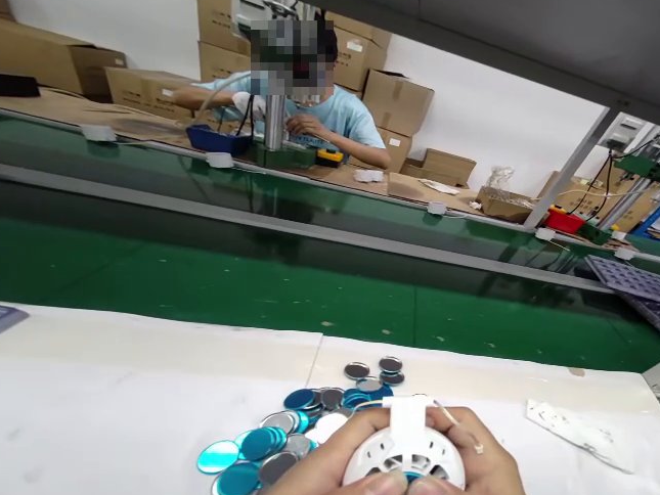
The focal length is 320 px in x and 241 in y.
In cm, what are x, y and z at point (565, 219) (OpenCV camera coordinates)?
(75.1, -13.4, 89.6)

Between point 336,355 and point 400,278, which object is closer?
point 336,355

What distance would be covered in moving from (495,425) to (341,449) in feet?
0.741

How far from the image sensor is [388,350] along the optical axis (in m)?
0.382

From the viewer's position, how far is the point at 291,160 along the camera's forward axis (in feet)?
3.401

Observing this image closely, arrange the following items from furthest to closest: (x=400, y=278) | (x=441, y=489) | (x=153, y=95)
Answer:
(x=153, y=95) > (x=400, y=278) > (x=441, y=489)

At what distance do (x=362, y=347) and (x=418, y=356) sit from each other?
2.79 inches

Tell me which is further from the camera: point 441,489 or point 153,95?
point 153,95

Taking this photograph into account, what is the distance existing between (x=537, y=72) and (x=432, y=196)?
477 mm

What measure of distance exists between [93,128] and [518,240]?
1121mm

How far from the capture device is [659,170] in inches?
27.62

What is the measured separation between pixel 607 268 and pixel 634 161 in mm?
513

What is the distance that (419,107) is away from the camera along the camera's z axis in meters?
2.178

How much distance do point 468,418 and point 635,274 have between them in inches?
33.08

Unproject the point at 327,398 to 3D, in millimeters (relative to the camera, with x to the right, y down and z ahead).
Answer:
(-4, 194, 315)

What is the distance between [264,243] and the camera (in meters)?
1.233

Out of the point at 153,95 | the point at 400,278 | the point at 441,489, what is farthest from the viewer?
the point at 153,95

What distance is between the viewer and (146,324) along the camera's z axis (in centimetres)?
42.0

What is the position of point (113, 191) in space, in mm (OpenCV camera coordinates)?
(-342, -119, 714)

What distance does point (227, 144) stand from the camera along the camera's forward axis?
1.016 metres

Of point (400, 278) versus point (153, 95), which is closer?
point (400, 278)

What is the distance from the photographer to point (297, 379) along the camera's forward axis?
0.344 meters

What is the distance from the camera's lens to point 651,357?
15.68 inches
